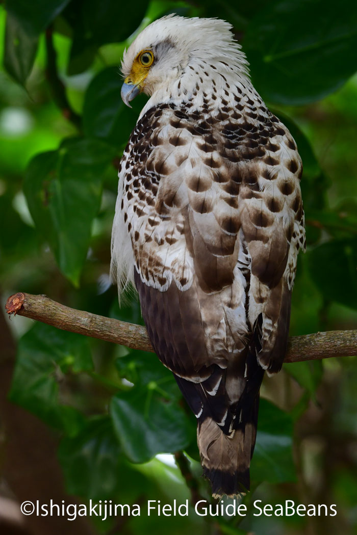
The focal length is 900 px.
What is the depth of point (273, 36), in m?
1.103
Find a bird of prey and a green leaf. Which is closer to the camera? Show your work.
Bird of prey: pixel (207, 231), depth ~ 87.2 cm
Green leaf: pixel (67, 198), depth ~ 105.8 cm
Comparison: 87.2 < 105.8
Answer: bird of prey
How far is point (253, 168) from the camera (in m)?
0.899
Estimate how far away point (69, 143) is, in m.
1.086
